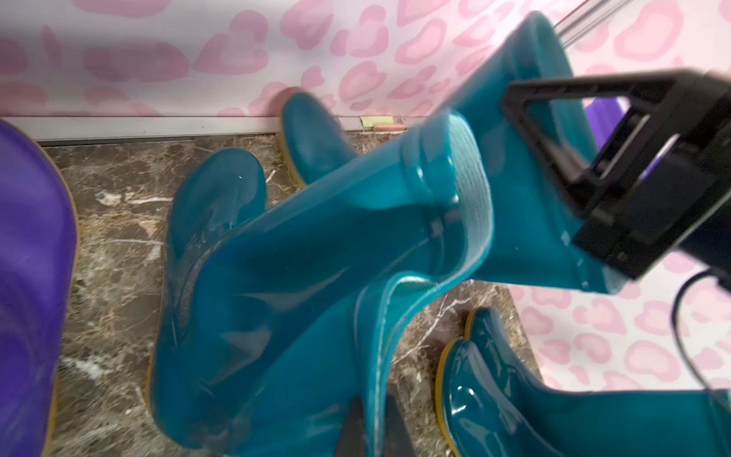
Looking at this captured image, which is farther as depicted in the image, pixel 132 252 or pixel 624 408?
pixel 624 408

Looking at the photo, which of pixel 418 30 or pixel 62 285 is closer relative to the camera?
pixel 62 285

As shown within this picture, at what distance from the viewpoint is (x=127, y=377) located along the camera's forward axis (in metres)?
0.243

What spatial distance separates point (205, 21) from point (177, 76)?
65mm

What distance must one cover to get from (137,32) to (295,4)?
0.126 meters

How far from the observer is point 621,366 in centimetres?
53.9

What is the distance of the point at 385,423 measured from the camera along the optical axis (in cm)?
7.9

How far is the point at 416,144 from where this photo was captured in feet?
0.387

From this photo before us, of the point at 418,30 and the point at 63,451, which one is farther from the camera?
the point at 418,30

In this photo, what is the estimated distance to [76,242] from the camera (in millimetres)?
239

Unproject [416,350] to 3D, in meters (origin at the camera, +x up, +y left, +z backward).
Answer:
(-0.160, -0.071, -0.417)

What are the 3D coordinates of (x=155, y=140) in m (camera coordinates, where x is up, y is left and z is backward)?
(0.082, 0.208, -0.309)

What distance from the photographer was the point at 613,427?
0.313 m

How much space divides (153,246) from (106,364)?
94 millimetres

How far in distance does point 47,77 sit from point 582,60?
0.667m

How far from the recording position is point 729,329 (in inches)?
16.90

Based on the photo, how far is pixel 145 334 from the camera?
0.257 metres

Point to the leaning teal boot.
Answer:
(288, 307)
